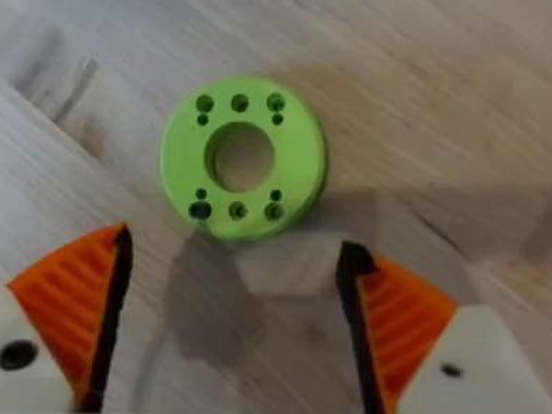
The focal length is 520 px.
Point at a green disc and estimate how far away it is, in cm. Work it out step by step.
Position in the image: (248, 101)
Opposite edges: (162, 158), (326, 158)
Size in the image = 326 − 162 = 164 px
Actual size ≈ 8.7 cm
Depth = focal length × actual size ÷ size in the image = 520 × 8.7 ÷ 164 = 27.6 cm
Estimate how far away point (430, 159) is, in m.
0.27
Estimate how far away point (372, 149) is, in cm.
27.7
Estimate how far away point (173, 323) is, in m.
0.30
